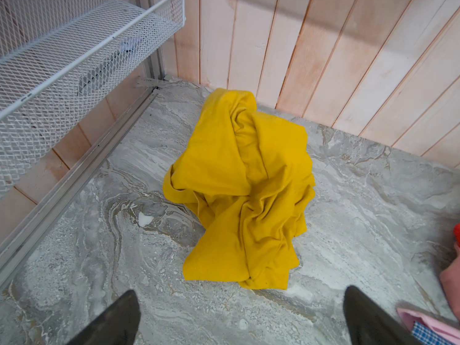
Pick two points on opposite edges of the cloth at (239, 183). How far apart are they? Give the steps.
Real size ≈ 23.9 cm
Opposite edges: (225, 281), (253, 94)
Size in pixels = √((253 − 225)² + (281 − 94)²) = 189 px
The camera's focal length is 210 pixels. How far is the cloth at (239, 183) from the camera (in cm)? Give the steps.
Distance = focal length × real size ÷ size in pixels = 210 × 23.9 ÷ 189 = 26.6 cm
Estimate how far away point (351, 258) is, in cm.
30.1
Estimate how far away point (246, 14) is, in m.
0.36
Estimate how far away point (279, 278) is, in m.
0.25
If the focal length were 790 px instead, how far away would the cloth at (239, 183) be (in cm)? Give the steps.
Distance = focal length × real size ÷ size in pixels = 790 × 23.9 ÷ 189 = 99.9 cm
